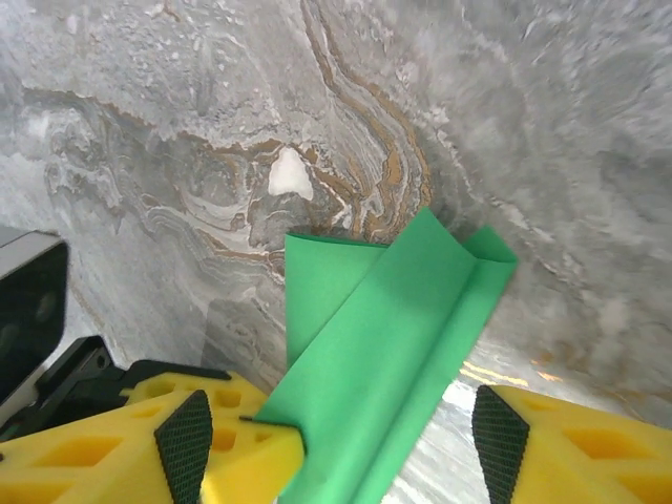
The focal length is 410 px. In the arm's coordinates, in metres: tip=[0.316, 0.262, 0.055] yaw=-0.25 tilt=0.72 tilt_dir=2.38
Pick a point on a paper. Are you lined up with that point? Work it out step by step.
Paper: at (389, 326)
Going straight down, the gripper lands at: (408, 363)
Offset right in the picture: about -0.006 m
Offset up in the picture: about 0.010 m
Picture right, in the arm's axes = (cos(yaw), sin(yaw)) = (cos(-0.25), sin(-0.25)) = (0.969, -0.247)
Picture up, in the arm's axes = (-sin(yaw), cos(yaw)) = (0.247, 0.969)
Move = offset right * picture right + offset up * picture up = -0.006 * (0.969, -0.247) + 0.010 * (0.247, 0.969) = (-0.003, 0.011) m
New position = tip + move = (0.316, 0.262) + (-0.003, 0.011) = (0.313, 0.273) m
Length of the move = sqrt((-0.003)^2 + 0.011^2) = 0.011 m
Lined up (within 0.02 m)? 0.011 < 0.02, so yes
